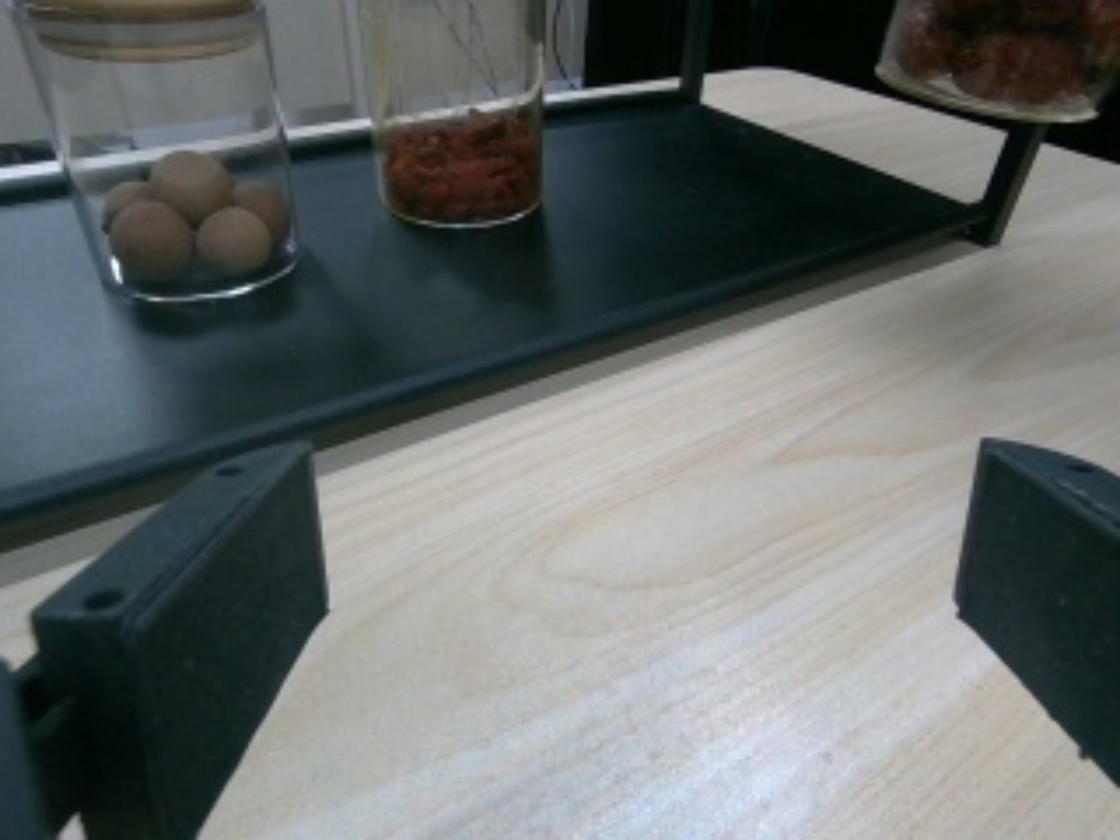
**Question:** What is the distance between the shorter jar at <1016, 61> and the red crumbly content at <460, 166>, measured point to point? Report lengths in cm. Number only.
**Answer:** 17.6

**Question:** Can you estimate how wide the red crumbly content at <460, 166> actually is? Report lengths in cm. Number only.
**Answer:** 3.5

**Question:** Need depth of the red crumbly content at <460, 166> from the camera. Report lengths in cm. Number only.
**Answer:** 27.4

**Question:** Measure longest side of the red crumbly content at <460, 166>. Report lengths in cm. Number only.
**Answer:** 5.6

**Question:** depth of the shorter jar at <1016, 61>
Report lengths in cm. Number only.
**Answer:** 20.5

